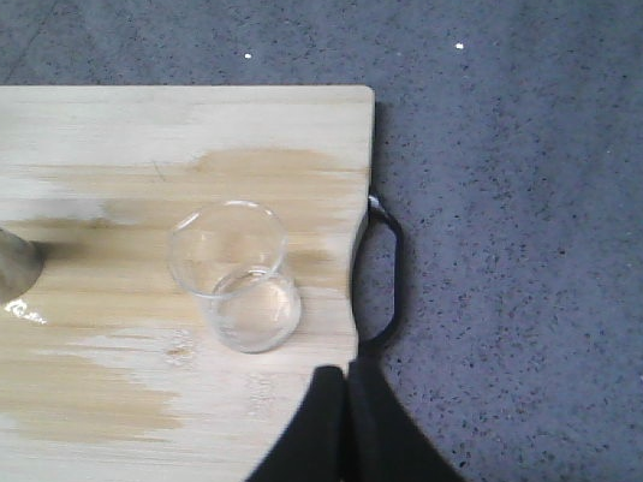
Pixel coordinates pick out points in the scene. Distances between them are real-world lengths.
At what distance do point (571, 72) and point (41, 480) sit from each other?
38.6 cm

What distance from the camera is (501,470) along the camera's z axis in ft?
0.833

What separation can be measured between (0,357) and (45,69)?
24.7 cm

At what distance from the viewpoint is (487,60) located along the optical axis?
1.349ft

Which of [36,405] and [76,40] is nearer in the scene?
[36,405]

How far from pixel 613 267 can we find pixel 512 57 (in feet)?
0.585

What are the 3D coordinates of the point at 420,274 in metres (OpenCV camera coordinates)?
(0.053, 0.018, 0.316)

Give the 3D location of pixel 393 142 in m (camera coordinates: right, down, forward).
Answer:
(0.046, -0.063, 0.375)

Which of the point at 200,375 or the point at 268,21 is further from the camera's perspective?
the point at 268,21

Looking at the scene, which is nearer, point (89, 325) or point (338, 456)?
point (338, 456)

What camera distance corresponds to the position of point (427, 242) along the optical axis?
1.074ft

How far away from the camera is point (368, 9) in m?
0.458

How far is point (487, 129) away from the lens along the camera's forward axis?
373 mm

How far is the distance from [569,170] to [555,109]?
0.052 metres

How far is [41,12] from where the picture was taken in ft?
1.630

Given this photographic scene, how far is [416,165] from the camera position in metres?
0.361

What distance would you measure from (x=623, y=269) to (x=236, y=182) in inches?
8.59

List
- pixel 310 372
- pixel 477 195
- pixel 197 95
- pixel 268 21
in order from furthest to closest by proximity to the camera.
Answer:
1. pixel 268 21
2. pixel 197 95
3. pixel 477 195
4. pixel 310 372

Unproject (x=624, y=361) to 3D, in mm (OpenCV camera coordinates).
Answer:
(145, 57, 276)

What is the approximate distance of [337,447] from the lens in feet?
0.272

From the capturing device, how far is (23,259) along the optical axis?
313 millimetres

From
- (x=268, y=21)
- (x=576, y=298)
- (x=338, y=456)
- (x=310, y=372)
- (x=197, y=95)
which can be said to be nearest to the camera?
(x=338, y=456)

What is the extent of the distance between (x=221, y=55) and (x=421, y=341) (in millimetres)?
269
